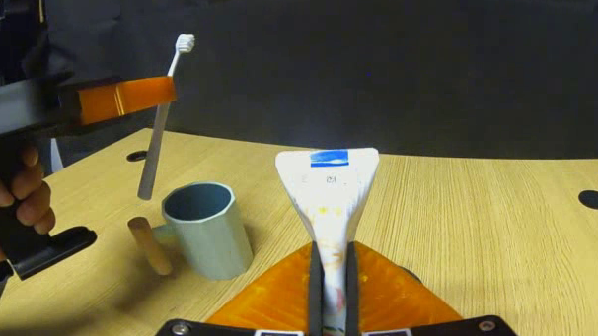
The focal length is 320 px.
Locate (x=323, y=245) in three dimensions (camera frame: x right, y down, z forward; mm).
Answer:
(10, 39, 134)

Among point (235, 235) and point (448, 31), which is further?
point (448, 31)

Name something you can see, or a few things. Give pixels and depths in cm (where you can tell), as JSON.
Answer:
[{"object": "wooden desktop", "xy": [513, 239], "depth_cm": 29.6}, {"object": "white toothpaste tube", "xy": [328, 190], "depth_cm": 14.7}, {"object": "pale blue-grey cup", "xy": [207, 230], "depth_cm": 27.2}, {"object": "toothbrush", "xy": [153, 151]}]

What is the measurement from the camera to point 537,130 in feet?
1.28

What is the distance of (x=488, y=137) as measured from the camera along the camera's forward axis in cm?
43.8

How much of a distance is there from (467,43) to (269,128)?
39.8 cm

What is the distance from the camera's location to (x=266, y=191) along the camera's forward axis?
477 mm

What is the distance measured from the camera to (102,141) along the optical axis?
717 millimetres

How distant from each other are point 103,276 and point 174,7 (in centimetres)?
54.5

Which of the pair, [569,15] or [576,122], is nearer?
[569,15]

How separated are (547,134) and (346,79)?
0.35 metres

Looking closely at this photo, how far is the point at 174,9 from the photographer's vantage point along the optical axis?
1.692 feet

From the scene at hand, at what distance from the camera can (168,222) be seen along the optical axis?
27.6 cm

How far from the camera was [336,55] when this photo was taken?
452 mm

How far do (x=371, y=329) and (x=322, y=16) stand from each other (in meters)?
0.45

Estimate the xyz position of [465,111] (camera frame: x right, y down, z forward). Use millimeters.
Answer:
(252, -89, 426)

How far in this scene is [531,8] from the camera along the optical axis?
273mm

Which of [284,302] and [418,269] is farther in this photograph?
[418,269]
